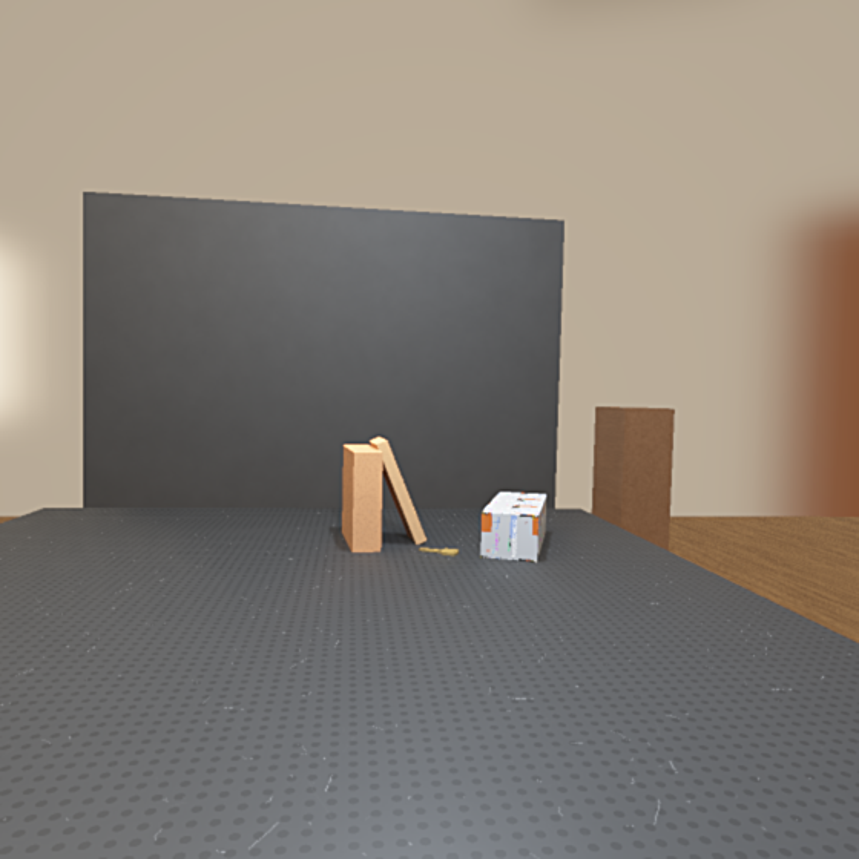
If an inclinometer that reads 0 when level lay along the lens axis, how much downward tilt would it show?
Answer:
3 degrees
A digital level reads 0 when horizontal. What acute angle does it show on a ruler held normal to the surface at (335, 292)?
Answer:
0 degrees
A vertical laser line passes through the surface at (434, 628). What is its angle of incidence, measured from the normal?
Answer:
0 degrees
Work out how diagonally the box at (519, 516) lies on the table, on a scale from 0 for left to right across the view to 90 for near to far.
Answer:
77 degrees
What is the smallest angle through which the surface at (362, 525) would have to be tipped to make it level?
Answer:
90 degrees
